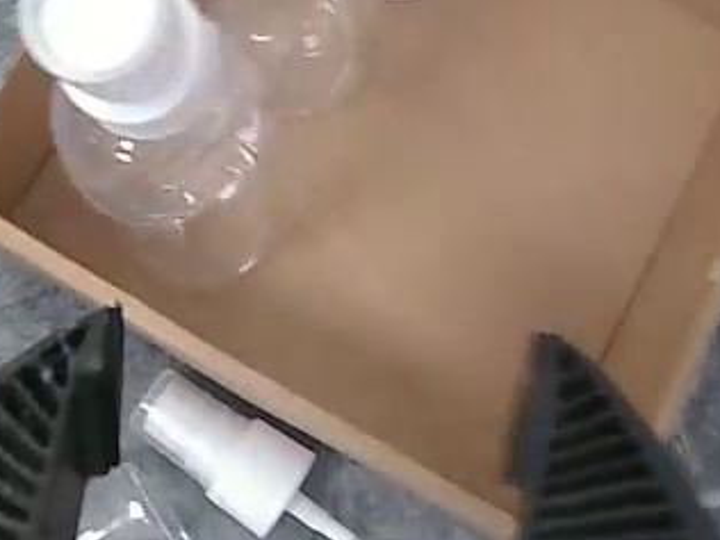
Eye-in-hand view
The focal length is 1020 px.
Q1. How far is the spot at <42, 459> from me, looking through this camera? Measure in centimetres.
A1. I'd estimate 10.4 cm.

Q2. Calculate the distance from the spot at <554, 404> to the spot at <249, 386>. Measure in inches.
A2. roughly 3.8 in

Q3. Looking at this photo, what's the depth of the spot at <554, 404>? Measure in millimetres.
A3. Roughly 118 mm.

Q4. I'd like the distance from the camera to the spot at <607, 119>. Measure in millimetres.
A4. I'd estimate 282 mm.

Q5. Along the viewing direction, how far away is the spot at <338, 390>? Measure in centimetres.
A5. Roughly 26.1 cm from the viewpoint.

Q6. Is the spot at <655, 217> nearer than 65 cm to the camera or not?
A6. yes

